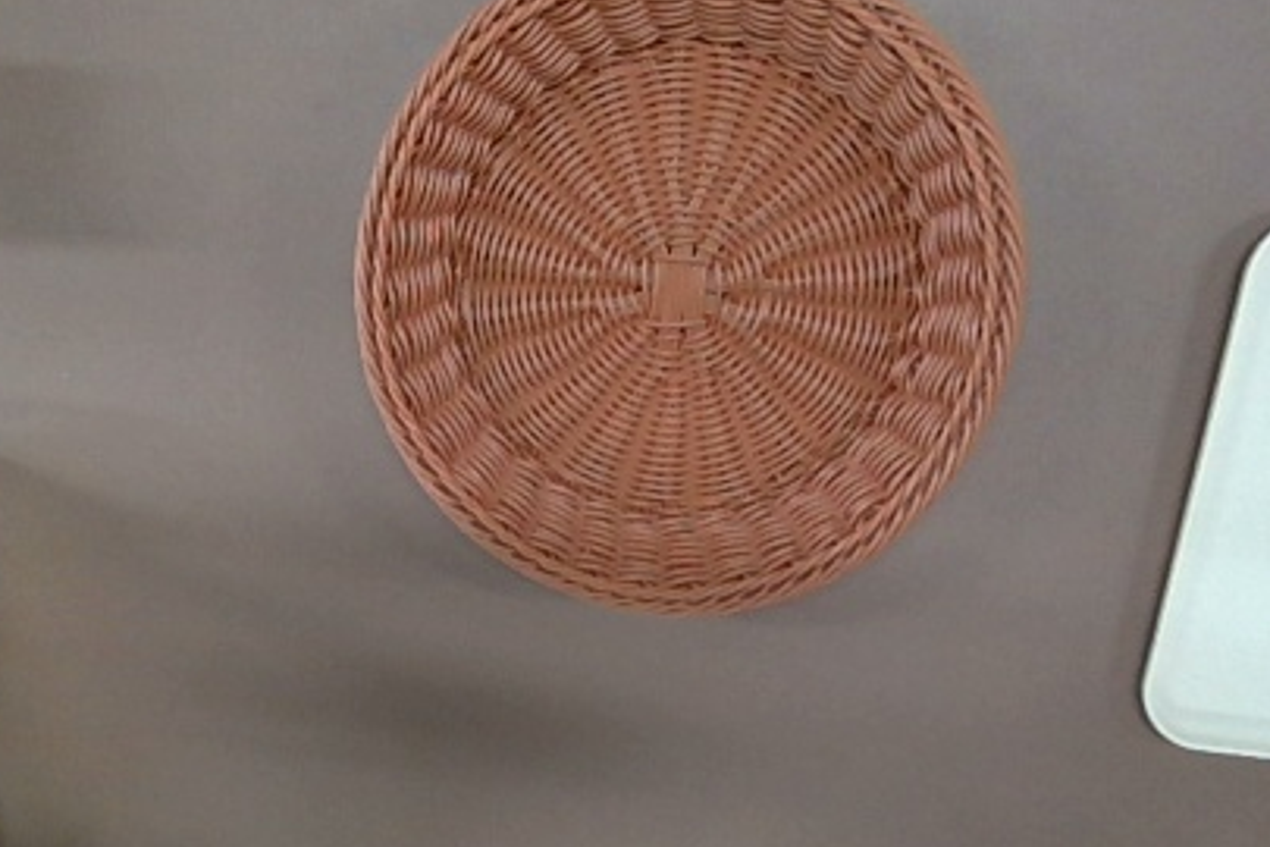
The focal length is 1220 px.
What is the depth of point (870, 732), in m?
0.64
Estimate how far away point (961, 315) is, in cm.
54.3
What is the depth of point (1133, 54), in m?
0.54
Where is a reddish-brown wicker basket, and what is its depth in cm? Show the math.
Pixel: (691, 280)
Opposite edges: (359, 271), (1020, 271)
Apparent size = 1020 − 359 = 661 px
Actual size ≈ 28.8 cm
Distance = focal length × actual size ÷ apparent size = 1220 × 28.8 ÷ 661 = 53.2 cm
